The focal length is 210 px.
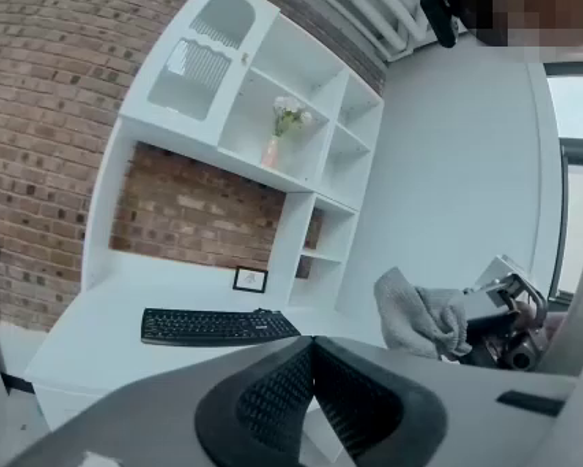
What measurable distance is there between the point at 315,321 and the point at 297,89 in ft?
3.727

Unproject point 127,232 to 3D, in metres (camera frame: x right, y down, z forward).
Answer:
(-0.688, -0.007, 0.756)

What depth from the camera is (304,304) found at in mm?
970

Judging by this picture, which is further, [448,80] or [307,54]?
[448,80]

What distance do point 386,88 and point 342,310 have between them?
5.370 feet

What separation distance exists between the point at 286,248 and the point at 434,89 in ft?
4.490

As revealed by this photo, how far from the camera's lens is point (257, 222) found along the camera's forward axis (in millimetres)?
1058

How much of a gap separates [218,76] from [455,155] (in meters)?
1.114

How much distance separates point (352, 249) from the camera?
1128 millimetres

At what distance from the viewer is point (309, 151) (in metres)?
0.892

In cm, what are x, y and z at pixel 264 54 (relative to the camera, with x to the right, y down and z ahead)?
(-14.2, -85.6, 80.9)

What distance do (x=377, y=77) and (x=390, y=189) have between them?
1054 millimetres

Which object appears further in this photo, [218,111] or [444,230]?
[444,230]

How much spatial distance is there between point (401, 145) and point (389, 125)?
22.0cm

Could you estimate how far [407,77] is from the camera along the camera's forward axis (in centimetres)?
118.7

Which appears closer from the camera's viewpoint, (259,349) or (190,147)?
(259,349)

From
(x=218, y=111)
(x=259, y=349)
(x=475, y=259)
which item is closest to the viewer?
(x=259, y=349)

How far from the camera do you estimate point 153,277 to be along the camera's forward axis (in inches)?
29.90

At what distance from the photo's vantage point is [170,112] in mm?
511

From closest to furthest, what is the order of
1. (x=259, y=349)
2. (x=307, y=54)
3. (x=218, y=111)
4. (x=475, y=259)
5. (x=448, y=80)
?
(x=259, y=349) → (x=218, y=111) → (x=475, y=259) → (x=307, y=54) → (x=448, y=80)

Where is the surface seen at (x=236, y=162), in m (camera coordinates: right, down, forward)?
(-0.196, -0.250, 0.699)

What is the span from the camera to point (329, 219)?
3.647 feet

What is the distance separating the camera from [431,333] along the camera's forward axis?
12.6 centimetres
